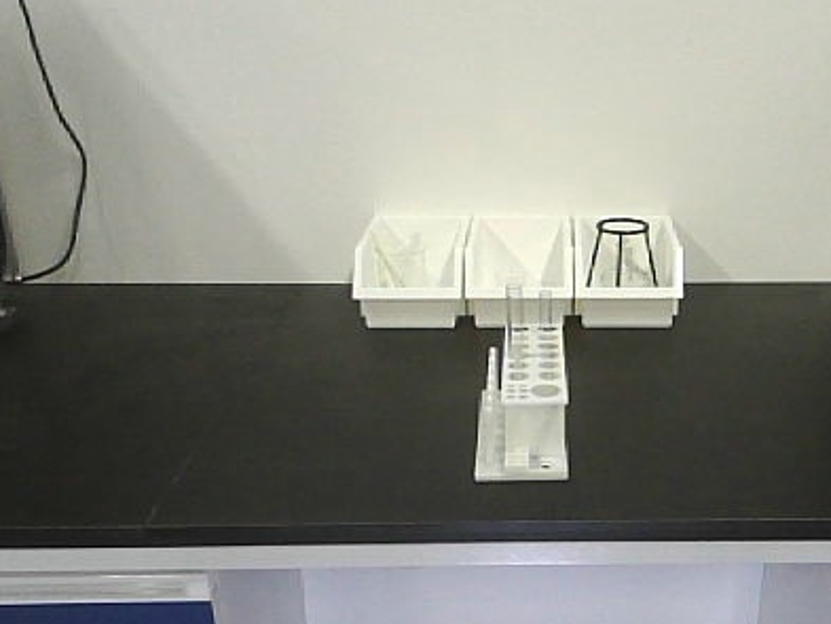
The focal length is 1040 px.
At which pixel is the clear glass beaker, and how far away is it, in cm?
(398, 259), 162.3 cm
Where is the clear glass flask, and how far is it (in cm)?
(622, 259), 157.0 cm
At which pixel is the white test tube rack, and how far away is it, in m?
(523, 413), 1.097 m
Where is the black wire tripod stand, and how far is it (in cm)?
(620, 233), 163.3 cm
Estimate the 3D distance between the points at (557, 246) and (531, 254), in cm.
4.8
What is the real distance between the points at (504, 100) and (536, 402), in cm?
68.2
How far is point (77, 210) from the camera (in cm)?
165.9
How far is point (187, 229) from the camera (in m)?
1.676
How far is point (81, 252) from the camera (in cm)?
168.0
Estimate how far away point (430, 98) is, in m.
1.574
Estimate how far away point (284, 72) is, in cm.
157.3
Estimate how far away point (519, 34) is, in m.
1.532
